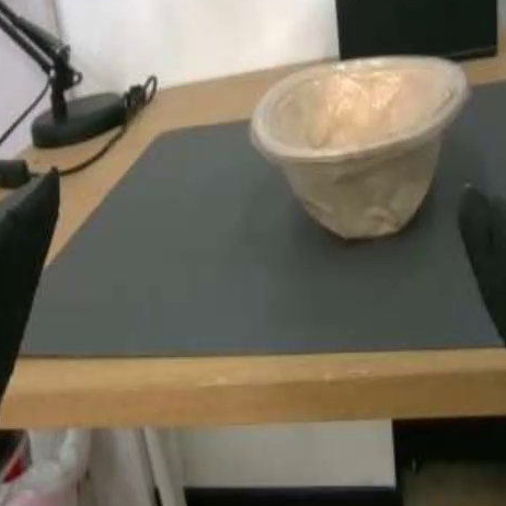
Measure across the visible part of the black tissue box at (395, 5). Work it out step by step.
Physical size ≈ 19.5 cm
Edge pixels: (336, 5), (496, 5)
Size in pixels = 496 - 336 = 160 px
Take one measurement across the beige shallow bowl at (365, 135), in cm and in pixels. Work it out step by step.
Physical size ≈ 13.8 cm
Edge pixels: (266, 94), (435, 165)
Size in pixels = √((435 - 266)² + (165 - 94)²) = 183 px
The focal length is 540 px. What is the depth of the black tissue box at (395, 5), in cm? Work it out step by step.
Depth = focal length · physical size / size in pixels = 540 · 19.5 / 160 = 65.8 cm
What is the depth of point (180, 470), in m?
1.217
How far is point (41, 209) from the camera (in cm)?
11.7
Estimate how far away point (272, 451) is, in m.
1.170
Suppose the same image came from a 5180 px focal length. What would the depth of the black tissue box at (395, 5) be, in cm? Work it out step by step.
Depth = focal length · physical size / size in pixels = 5180 · 19.5 / 160 = 631.3 cm
